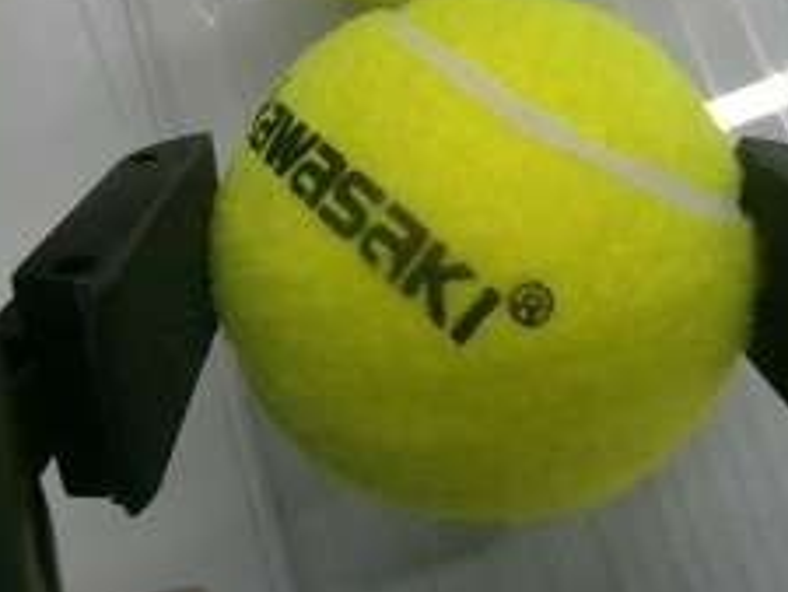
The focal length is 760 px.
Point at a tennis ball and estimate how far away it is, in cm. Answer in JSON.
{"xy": [481, 236], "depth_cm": 8.1}
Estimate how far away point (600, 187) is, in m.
0.08
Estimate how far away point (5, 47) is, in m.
0.15
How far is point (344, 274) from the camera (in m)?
0.09
